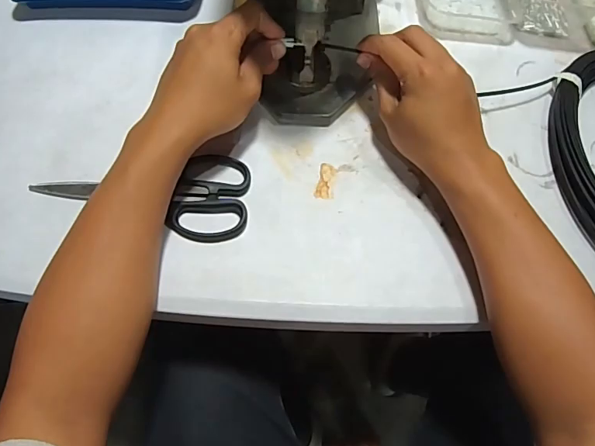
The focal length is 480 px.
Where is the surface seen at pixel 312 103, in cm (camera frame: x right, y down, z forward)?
(1.3, -10.7, 42.2)

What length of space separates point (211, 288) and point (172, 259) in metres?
0.039

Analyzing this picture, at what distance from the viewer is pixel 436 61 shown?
0.341 m

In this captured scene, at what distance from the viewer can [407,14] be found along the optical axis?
486 mm

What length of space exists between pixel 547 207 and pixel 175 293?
0.346 m

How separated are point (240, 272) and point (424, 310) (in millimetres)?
150

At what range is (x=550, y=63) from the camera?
0.472 meters

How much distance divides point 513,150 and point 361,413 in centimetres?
76.3

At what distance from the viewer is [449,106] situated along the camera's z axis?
0.349m

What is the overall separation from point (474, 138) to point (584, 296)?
15.4 cm

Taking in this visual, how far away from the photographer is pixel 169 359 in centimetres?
47.0

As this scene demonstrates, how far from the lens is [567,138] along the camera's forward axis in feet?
1.324

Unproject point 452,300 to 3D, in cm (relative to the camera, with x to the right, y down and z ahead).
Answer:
(12.7, 6.5, 37.6)

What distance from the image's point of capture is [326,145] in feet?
1.386

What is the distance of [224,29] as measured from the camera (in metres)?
0.338

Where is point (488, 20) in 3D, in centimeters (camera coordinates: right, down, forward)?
(22.1, -23.2, 48.5)

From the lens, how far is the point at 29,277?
0.359 meters
